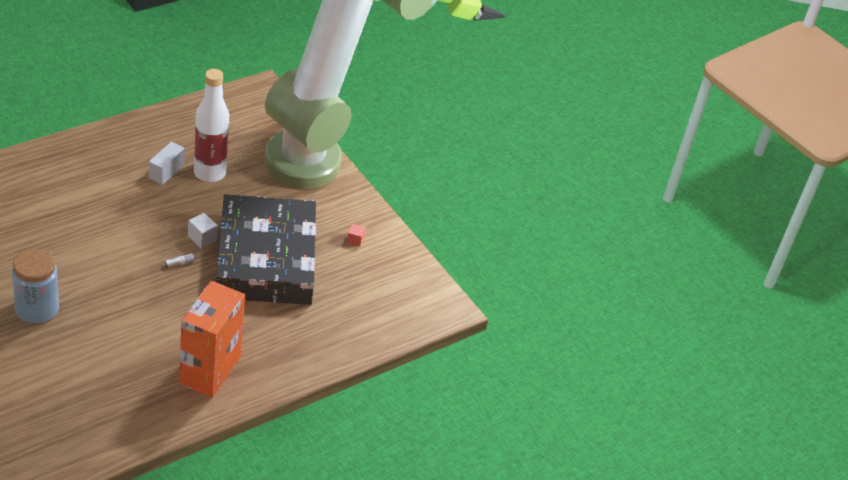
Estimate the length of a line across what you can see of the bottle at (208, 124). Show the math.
Actual span: about 5.9 cm
Edge pixels: (195, 124), (228, 126)
Apparent span = sqrt((228 - 195)^2 + (126 - 124)^2) = 33 px
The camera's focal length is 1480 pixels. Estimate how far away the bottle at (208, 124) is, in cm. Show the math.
Distance from the camera = focal length * actual span / apparent span = 1480 * 5.9 / 33 = 264.6 cm
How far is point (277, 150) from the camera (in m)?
2.790
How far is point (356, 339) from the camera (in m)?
2.527
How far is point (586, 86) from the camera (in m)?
4.401
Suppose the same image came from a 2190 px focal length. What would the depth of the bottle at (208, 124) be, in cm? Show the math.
Distance from the camera = focal length * actual span / apparent span = 2190 * 5.9 / 33 = 391.5 cm
